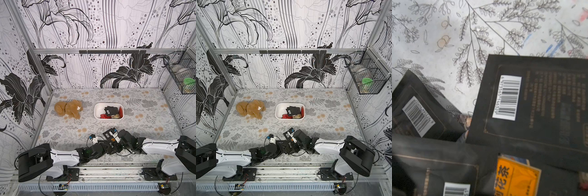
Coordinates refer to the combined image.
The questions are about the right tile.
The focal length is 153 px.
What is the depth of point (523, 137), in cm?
10.2
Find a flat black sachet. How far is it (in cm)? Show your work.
Position in the image: (544, 112)
Edges: (544, 163), (558, 58)
Size in the image = √((558 − 544)² + (163 − 58)²) = 106 px
Physical size ≈ 7.8 cm
Depth = focal length × physical size / size in the image = 153 × 7.8 / 106 = 11.3 cm
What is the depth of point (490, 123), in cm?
11.1
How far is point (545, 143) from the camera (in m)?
0.098
